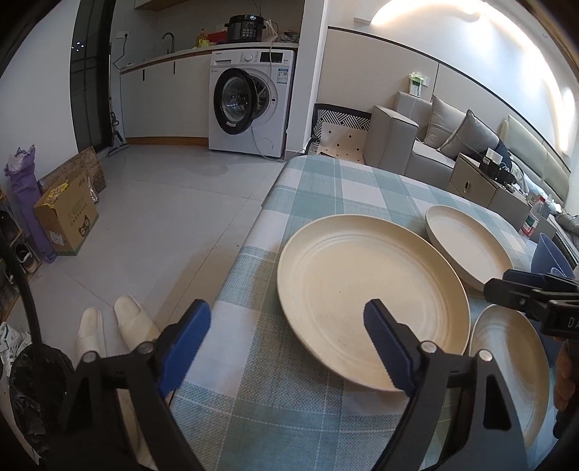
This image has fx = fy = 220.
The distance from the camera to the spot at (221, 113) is 1.358 metres.
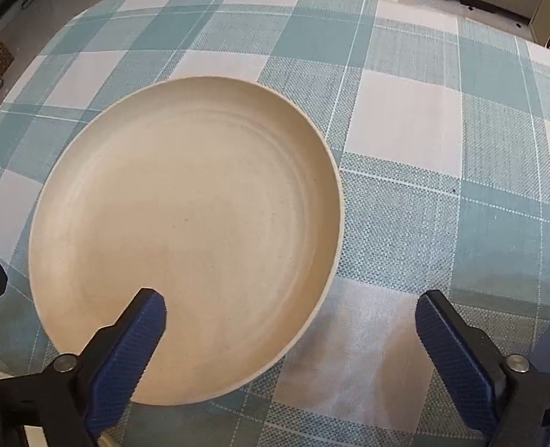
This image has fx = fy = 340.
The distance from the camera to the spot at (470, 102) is 0.200 metres.
